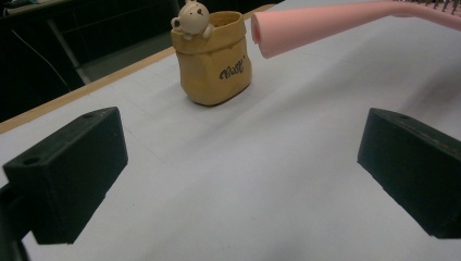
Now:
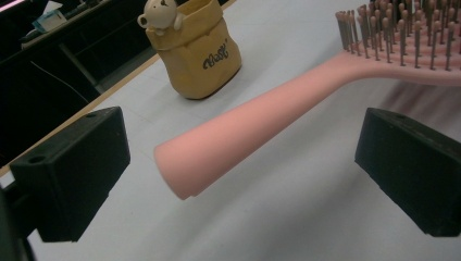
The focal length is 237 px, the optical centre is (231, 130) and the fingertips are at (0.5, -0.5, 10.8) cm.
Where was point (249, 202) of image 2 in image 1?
[256, 210]
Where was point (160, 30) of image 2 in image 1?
[189, 35]
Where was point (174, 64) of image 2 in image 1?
[192, 68]
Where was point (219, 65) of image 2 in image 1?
[233, 78]
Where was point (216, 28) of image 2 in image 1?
[238, 44]
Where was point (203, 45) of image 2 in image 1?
[224, 56]
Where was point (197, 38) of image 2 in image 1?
[220, 49]
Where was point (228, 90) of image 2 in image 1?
[237, 103]
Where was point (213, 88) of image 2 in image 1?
[223, 98]
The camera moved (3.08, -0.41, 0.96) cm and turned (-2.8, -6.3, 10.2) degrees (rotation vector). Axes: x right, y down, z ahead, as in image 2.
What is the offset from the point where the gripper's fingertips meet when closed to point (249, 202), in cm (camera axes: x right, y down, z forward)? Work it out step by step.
In image 1: (256, 210)
Lens distortion: small
With the camera's turn undone = (256, 210) rotated by (2.8, 6.3, -10.2) degrees = (295, 191)
Disparity in x = 295 - 249 = 46 px
Pixels from centre = 295 - 231 = 64 px
Depth = (focal length × move right - pixels from centre × move ahead) / disparity = (237 × 3.08 - 64 × 0.96) / 46 = (729.96 - 61.44) / 46 = 668.52 / 46 = 14.5 cm
Right of the camera = (x - centre x) × depth / focal length = (249 - 231) × 14.5 / 237 = 1.1 cm
Down from the camera = (y - centre y) × depth / focal length = (202 - 130) × 14.5 / 237 = 4.4 cm
Offset = (right, down, depth) - fingertips = (1.1, 4.4, 14.5) - (0.5, -0.5, 10.8) = (0.6, 4.9, 3.7) cm
If I closed now, would that point be between the fingertips? no
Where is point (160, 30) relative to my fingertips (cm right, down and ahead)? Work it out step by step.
In image 1: (189, 35)
Lens distortion: small
With the camera's turn undone = (189, 35) rotated by (2.8, 6.3, -10.2) degrees = (198, 30)
Disparity in x = 198 - 160 = 38 px
Pixels from centre = 198 - 231 = -33 px
Depth = (focal length × move right - pixels from centre × move ahead) / disparity = (237 × 3.08 - (-33) × 0.96) / 38 = (729.96 - (-31.68)) / 38 = 761.64 / 38 = 20.0 cm
Right of the camera = (x - centre x) × depth / focal length = (160 - 231) × 20.0 / 237 = -6.0 cm
Down from the camera = (y - centre y) × depth / focal length = (30 - 130) × 20.0 / 237 = -8.4 cm
Offset = (right, down, depth) - fingertips = (-6.0, -8.4, 20.0) - (0.5, -0.5, 10.8) = (-6.5, -7.9, 9.2) cm
If I closed now, would that point be between the fingertips? no
